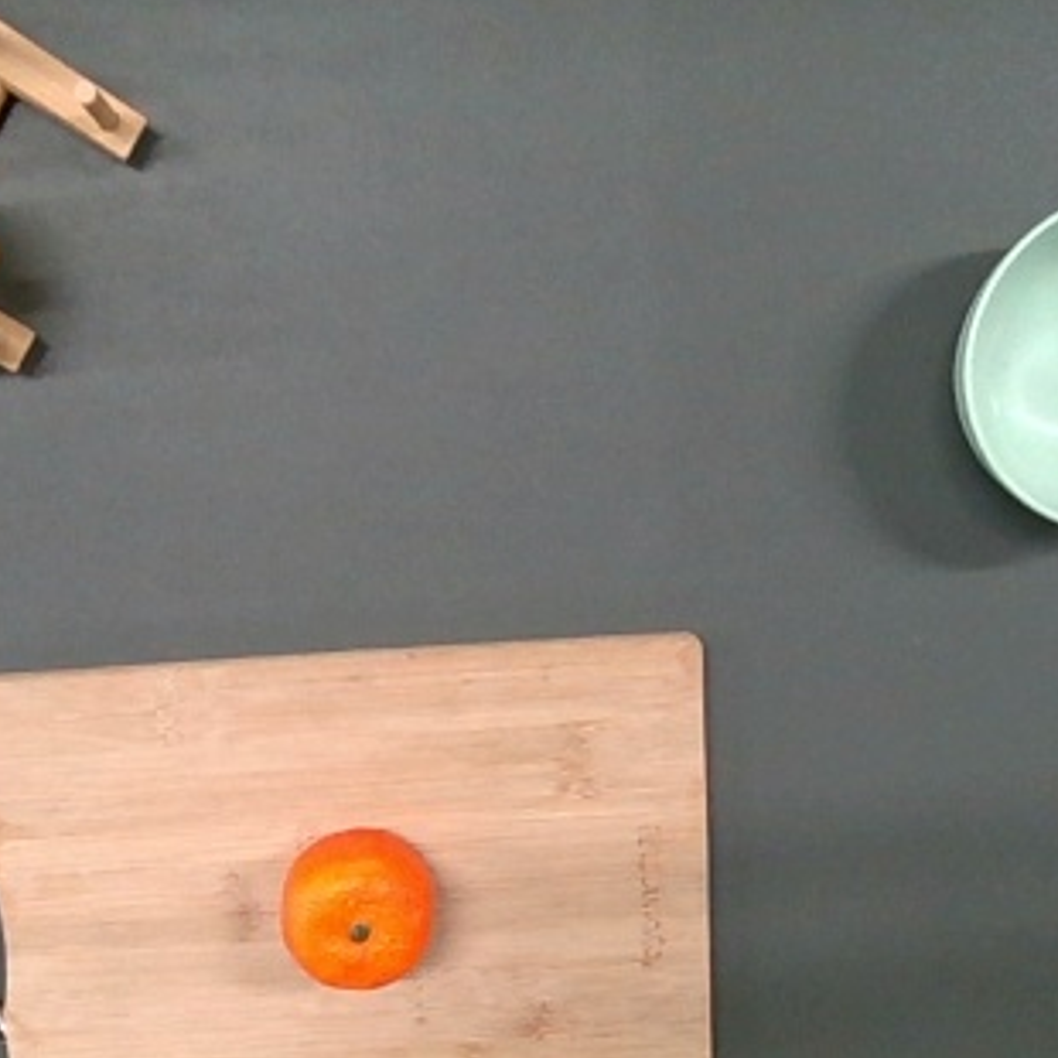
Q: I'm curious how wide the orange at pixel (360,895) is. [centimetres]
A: 6.5
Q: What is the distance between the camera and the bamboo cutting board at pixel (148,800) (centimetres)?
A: 60.2
